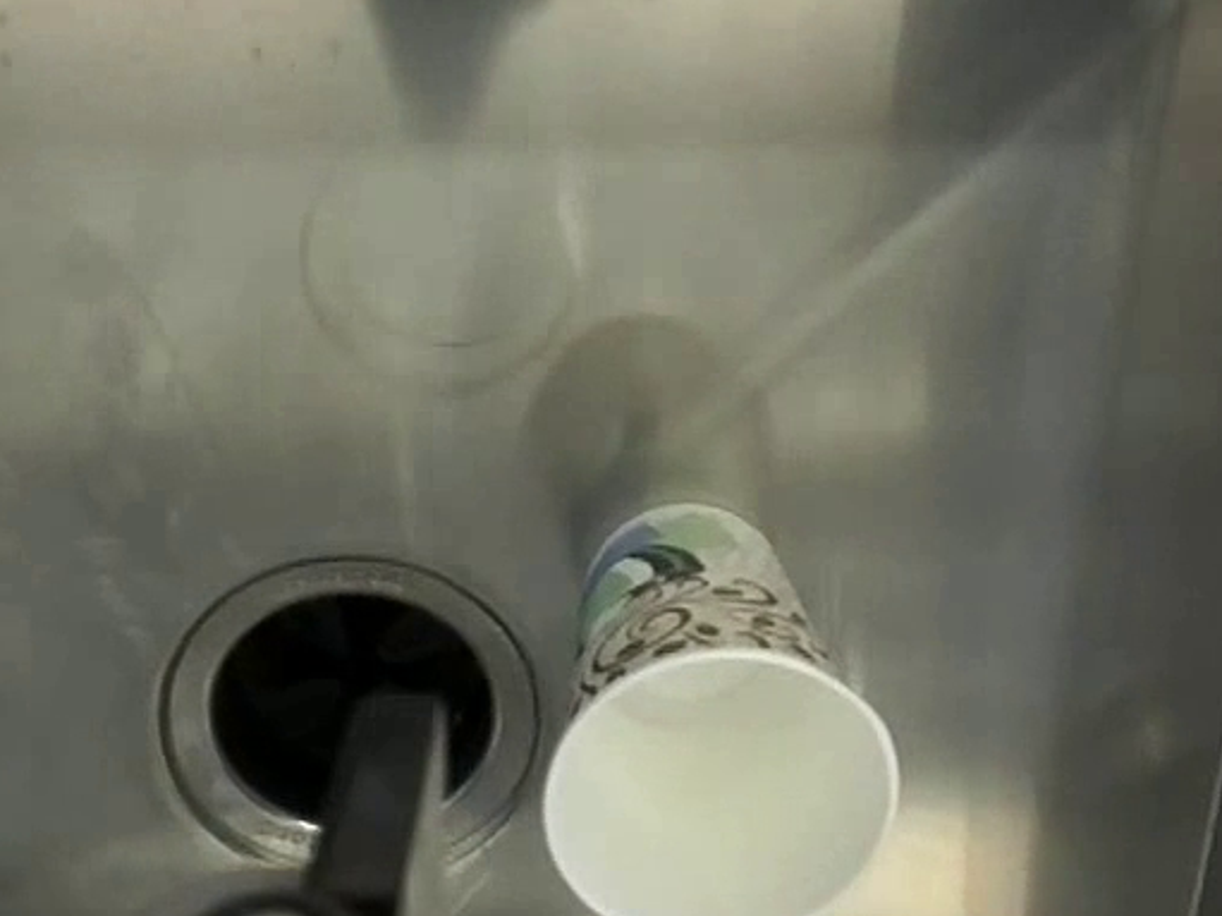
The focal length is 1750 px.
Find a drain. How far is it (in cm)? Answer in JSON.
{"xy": [328, 644], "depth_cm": 56.0}
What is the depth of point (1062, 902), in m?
0.59
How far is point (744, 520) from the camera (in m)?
0.52
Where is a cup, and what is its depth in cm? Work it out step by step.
Pixel: (723, 811)
Endpoints: (576, 702), (897, 768)
Size in the image = sqrt((897 - 576)**2 + (768 - 702)**2) = 328 px
Actual size ~ 8.1 cm
Depth = focal length * actual size / size in the image = 1750 * 8.1 / 328 = 43.2 cm
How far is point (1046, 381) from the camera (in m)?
0.51
